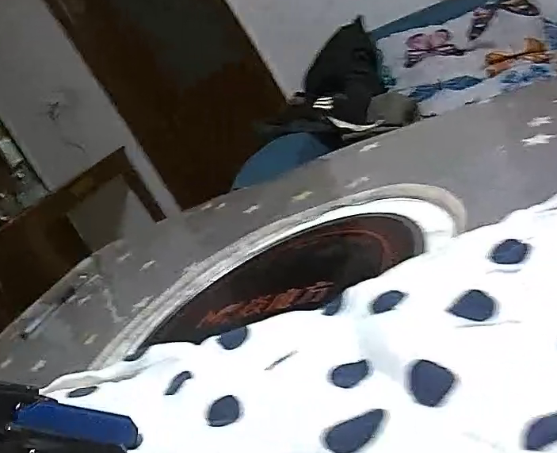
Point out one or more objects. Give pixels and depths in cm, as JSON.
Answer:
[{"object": "door", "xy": [141, 16], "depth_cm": 278.9}]

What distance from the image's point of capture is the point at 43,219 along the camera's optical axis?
2.559 metres

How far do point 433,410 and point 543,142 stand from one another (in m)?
0.313

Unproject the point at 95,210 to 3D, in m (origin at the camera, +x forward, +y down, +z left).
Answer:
(3.358, -0.117, 1.069)

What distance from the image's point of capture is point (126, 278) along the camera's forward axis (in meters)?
0.693

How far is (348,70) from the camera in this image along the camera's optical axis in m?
2.072

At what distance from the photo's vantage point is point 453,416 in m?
0.174

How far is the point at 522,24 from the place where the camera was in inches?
67.61

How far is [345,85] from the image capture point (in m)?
2.031

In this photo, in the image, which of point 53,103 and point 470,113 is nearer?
point 470,113

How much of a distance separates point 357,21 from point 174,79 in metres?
1.148

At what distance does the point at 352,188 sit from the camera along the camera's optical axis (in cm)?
55.4

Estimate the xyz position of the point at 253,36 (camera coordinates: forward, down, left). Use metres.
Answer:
(2.446, -0.827, 0.093)

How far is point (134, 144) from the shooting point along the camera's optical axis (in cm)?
301.1

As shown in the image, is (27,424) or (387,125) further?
(387,125)

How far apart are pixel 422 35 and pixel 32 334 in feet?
5.513

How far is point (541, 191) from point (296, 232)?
9.05 inches
